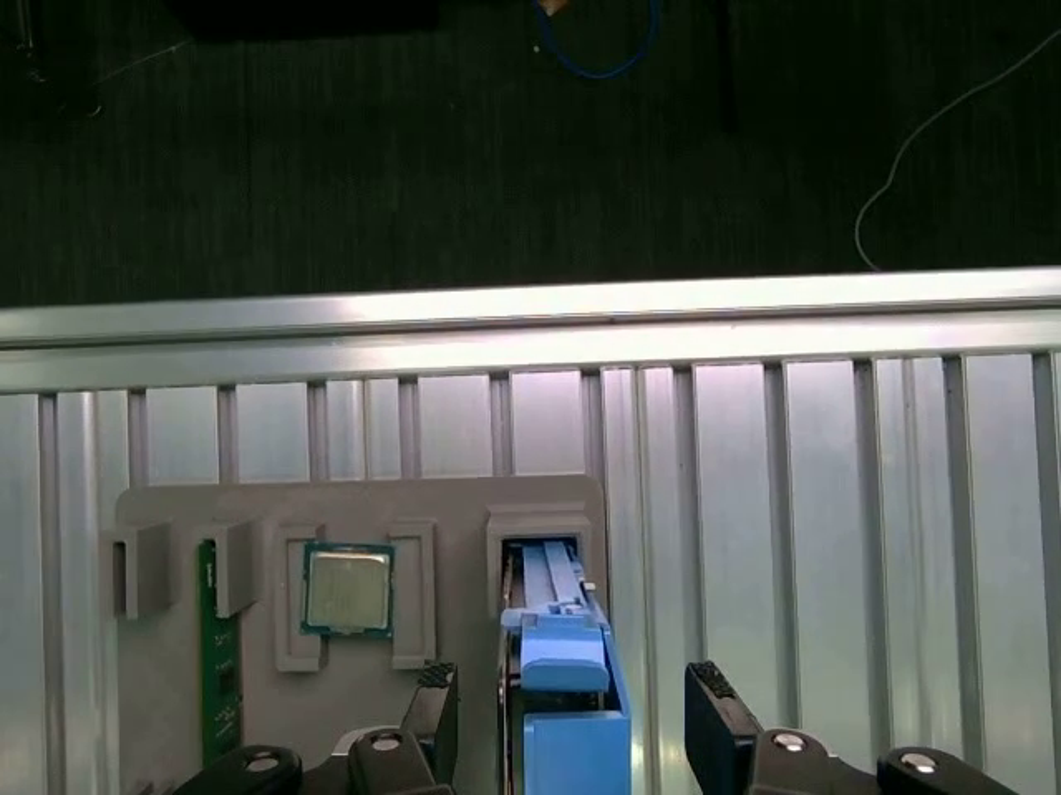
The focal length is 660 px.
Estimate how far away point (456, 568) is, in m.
0.270
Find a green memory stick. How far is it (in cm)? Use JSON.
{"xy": [209, 664], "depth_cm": 24.9}
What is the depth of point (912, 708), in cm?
27.7
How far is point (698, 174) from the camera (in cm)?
111.8
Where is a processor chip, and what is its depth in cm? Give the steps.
Location: (350, 587)
Edge pixels: (346, 635), (349, 544)
Size in pixels = √((349 − 346)² + (635 − 544)²) = 91 px
True size ≈ 3.6 cm
Depth = focal length × true size / size in pixels = 660 × 3.6 / 91 = 26.1 cm
